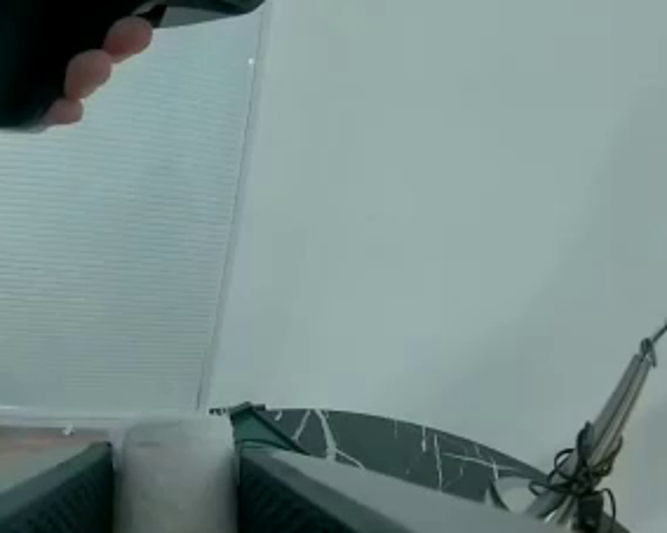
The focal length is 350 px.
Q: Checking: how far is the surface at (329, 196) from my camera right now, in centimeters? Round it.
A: 123 cm
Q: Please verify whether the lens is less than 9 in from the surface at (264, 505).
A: Yep
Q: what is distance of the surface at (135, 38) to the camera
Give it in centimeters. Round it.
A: 9 cm
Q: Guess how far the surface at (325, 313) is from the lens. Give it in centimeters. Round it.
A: 125 cm
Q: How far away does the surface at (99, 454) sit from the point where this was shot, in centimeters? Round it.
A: 8 cm
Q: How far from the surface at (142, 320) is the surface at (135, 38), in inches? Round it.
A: 47 in
